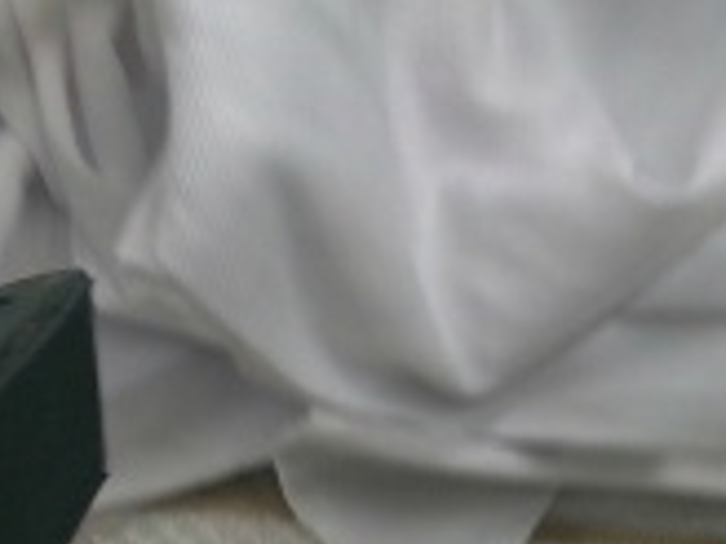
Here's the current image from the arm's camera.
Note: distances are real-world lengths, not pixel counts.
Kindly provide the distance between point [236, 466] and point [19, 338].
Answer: About 0.066 meters.
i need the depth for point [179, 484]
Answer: 0.138 meters or so.
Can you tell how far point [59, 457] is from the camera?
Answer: The camera is 0.083 meters from point [59, 457].
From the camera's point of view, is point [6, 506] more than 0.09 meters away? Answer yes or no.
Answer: no
